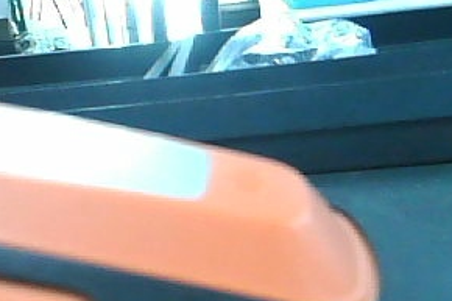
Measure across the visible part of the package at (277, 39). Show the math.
Physical size ≈ 26.6 cm
Edge pixels: (224, 46), (366, 30)
Size in the image = sqrt((366 - 224)^2 + (46 - 30)^2) = 143 px
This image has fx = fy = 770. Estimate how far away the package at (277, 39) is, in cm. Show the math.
Distance = focal length * physical size / size in the image = 770 * 26.6 / 143 = 143.2 cm
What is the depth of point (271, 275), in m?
0.071
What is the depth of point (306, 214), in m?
0.078
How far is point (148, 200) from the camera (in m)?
0.075
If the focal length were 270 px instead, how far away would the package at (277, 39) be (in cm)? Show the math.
Distance = focal length * physical size / size in the image = 270 * 26.6 / 143 = 50.2 cm
